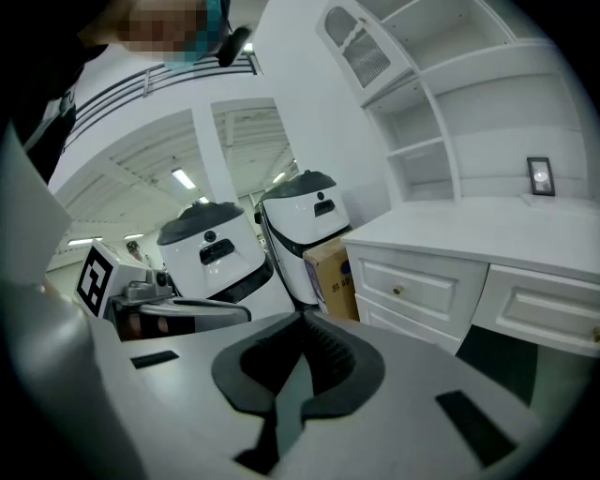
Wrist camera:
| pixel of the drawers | [422, 285] |
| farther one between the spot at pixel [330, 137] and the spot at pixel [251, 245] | The spot at pixel [330, 137]. |
